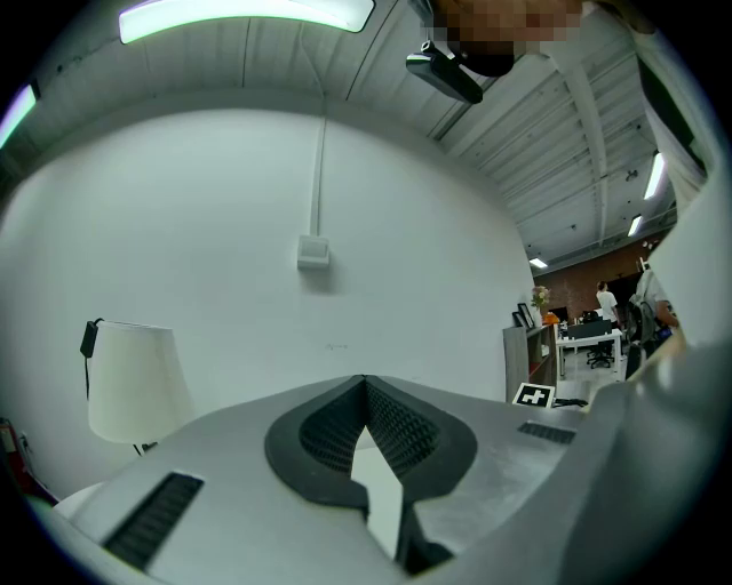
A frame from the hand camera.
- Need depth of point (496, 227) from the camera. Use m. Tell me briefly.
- Roughly 1.165 metres from the viewpoint.
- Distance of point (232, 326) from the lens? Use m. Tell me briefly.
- Around 0.373 metres.
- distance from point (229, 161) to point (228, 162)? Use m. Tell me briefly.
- My estimate is 0.008 metres.
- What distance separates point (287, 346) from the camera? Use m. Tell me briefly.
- Depth: 0.418 metres.
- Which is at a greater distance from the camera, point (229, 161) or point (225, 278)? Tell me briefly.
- Point (229, 161) is more distant.
